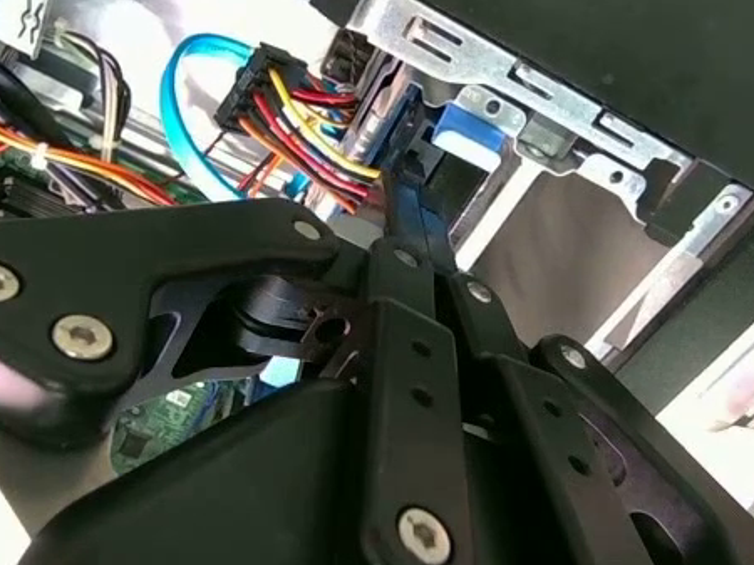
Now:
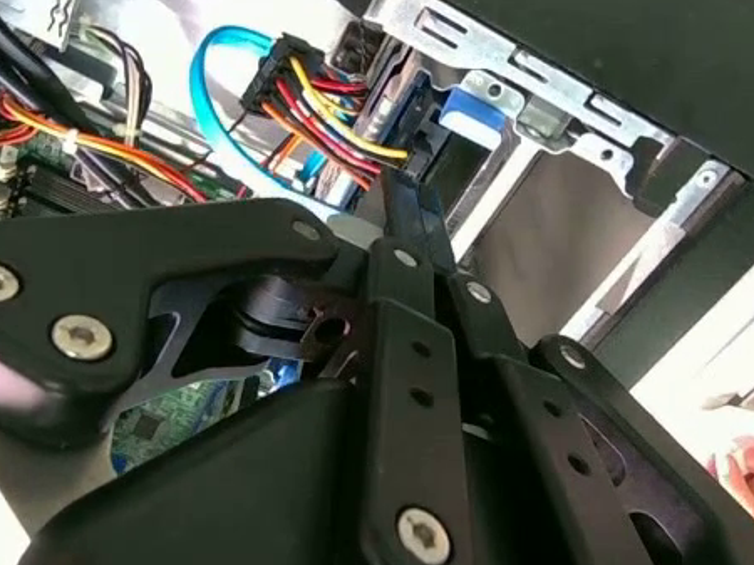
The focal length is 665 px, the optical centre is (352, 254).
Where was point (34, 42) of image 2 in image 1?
[6, 49]
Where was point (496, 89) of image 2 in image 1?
[495, 106]
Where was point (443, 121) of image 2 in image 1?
[436, 140]
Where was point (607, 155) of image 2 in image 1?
[617, 177]
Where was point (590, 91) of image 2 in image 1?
[599, 109]
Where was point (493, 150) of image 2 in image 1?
[491, 171]
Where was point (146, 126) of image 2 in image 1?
[128, 136]
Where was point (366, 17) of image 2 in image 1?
[349, 26]
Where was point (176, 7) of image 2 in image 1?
[160, 11]
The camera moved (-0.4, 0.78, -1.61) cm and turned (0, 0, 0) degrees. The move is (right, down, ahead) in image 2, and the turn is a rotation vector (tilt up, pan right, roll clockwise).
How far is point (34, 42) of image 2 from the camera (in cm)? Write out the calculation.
Same point in image 1: (6, 49)
Lens distortion: small
Without the rotation = (6, 49) rotated by (0, 0, 0) degrees = (6, 49)
Shift in x = 6 - 34 = -28 px
Pixels from centre = 6 - 352 = -346 px
Depth = (focal length · move right - pixels from centre · move ahead) / shift = (665 · (-0.4) - (-346) · (-1.61)) / (-28) = (-266 - 557.06) / (-28) = -823.06 / (-28) = 29.4 cm
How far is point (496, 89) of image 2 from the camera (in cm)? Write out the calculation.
Same point in image 1: (495, 106)
Lens distortion: small
Without the rotation = (495, 106) rotated by (0, 0, 0) degrees = (495, 106)
Shift in y = 106 - 89 = 17 px
Pixels from centre = 106 - 254 = -148 px
Depth = (focal length · move down - pixels from centre · move ahead) / shift = (665 · 0.78 - (-148) · (-1.61)) / 17 = (518.7 - 238.28) / 17 = 280.42 / 17 = 16.5 cm
